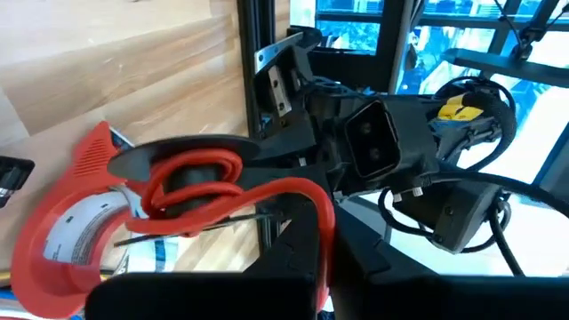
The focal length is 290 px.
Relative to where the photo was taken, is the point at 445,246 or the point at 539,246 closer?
the point at 445,246

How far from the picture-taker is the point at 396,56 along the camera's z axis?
70.5cm

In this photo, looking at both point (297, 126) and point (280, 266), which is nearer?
point (280, 266)

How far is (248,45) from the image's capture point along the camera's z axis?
39.4cm

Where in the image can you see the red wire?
[328,232]

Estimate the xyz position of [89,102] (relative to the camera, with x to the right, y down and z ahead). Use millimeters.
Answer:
(-152, -46, 219)

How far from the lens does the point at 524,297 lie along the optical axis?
34 mm

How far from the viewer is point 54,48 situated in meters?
0.190

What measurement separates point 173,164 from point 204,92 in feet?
0.806

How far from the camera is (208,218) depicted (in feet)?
0.374

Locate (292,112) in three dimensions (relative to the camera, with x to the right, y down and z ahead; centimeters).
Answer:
(0.3, -3.5, 20.1)

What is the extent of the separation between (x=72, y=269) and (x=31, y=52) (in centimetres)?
15.1

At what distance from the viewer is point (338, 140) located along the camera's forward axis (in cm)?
20.4

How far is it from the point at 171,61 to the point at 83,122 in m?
0.106

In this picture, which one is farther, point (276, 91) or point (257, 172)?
point (276, 91)

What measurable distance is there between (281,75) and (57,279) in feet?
0.710

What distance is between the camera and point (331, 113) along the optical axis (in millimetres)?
210

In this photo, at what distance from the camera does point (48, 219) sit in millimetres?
191
